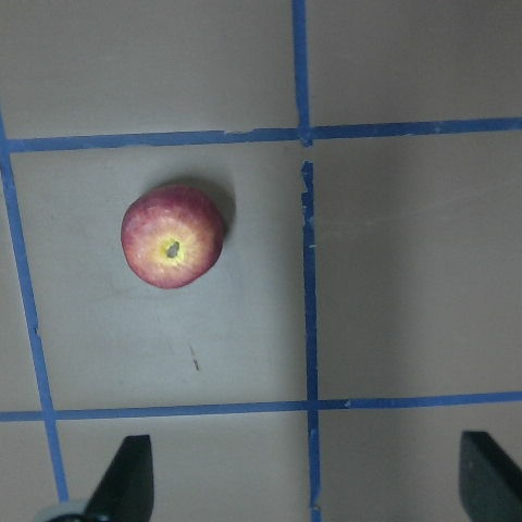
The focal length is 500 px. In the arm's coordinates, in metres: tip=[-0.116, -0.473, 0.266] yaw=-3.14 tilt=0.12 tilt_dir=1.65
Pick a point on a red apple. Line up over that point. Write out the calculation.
Red apple: pixel (172, 228)
Going straight down, the gripper lands at: (277, 256)
Offset right in the picture ≈ -0.074 m
Offset up in the picture ≈ 0.037 m
Picture right, in the arm's axes = (cos(yaw), sin(yaw)) = (cos(-3.14), sin(-3.14)) = (-1.000, -0.002)
Picture up, in the arm's axes = (-sin(yaw), cos(yaw)) = (0.002, -1.000)
Move = offset right · picture right + offset up · picture up = -0.074 · (-1.000, -0.002) + 0.037 · (0.002, -1.000) = (0.074, -0.037) m
Goal = tip + move = (-0.116, -0.473) + (0.074, -0.037) = (-0.042, -0.510) m
Length of the move = √(0.074² + (-0.037)²) = 0.083 m
Lined up before moving (within 0.02 m)? 0.083 ≥ 0.02, so no
